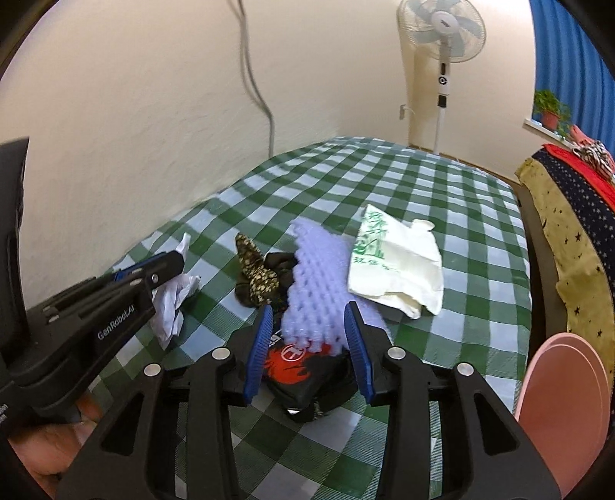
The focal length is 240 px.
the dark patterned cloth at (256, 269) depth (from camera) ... 0.203 m.
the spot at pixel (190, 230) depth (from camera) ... 0.269 m.
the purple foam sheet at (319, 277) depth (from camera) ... 0.160 m.
